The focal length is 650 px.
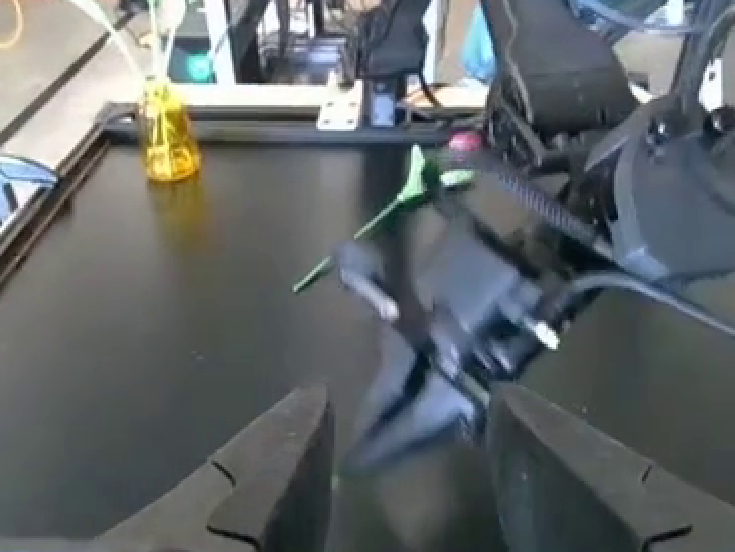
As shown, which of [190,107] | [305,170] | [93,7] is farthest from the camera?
[190,107]

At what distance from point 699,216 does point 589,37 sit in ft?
0.52

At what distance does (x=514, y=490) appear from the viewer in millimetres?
91

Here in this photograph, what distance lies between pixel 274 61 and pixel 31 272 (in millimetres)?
1912

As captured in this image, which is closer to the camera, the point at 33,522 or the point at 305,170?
the point at 33,522

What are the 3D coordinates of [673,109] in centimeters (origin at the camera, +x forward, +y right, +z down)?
(27.6, 12.8, -6.9)

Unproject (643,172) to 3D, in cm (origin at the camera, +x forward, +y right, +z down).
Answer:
(27.0, 11.3, -4.2)

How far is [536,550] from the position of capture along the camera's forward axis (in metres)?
0.08

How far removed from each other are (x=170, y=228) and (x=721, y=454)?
1.787 ft

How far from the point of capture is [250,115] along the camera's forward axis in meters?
0.88

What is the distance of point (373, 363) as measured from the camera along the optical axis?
20.92 inches

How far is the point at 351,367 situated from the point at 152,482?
0.571ft

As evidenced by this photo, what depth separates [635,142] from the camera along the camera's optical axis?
10.79 inches

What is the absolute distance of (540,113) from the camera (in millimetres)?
348

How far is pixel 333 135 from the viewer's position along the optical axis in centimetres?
82.9

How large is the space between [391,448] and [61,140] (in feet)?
9.20

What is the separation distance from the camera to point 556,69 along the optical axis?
1.201 feet

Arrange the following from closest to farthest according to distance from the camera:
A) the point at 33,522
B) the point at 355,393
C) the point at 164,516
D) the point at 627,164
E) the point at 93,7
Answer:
the point at 164,516, the point at 627,164, the point at 33,522, the point at 355,393, the point at 93,7

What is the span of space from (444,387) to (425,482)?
0.15m

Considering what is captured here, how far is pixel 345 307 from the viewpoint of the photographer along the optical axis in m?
0.59

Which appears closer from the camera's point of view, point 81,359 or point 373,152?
point 81,359

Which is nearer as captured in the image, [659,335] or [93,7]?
[659,335]

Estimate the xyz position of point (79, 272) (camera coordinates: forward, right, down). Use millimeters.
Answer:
(632, -282, -3)
